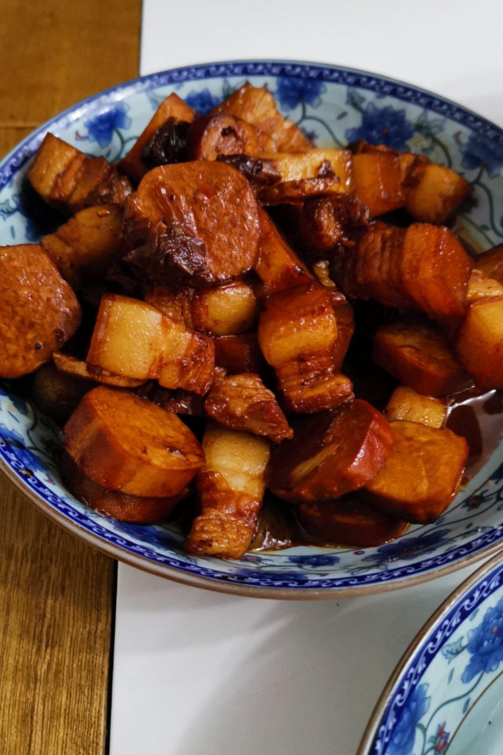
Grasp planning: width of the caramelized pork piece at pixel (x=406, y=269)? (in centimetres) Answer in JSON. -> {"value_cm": 2.5}
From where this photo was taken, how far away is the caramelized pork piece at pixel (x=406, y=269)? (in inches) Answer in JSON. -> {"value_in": 12.8}
